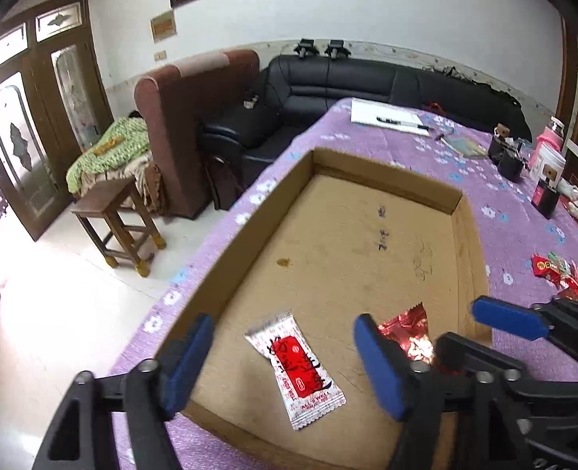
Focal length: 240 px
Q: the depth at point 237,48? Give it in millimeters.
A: 1444 mm
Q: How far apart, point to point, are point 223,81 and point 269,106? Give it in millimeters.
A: 342 mm
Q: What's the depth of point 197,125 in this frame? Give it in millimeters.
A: 1157 mm
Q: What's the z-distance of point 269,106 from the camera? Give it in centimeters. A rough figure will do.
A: 141 cm
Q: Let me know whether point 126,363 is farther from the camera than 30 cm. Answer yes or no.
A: No
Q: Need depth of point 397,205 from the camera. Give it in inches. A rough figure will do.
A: 10 in
